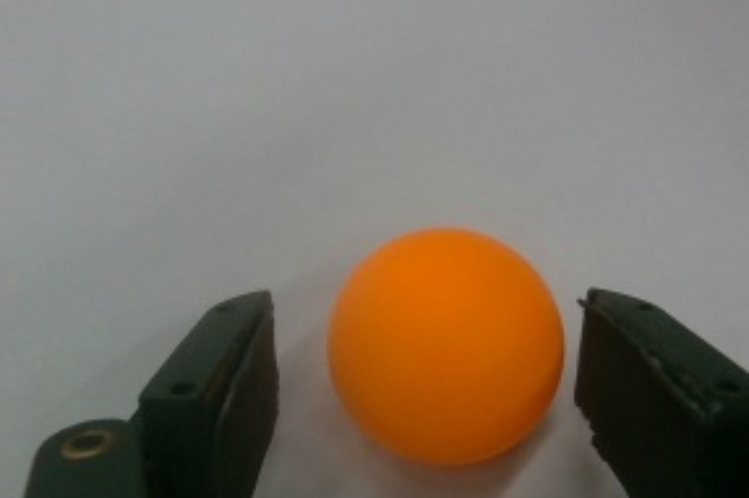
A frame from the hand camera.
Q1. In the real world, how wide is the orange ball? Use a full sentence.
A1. Side to side, the width of the orange ball is about 1.5 in.

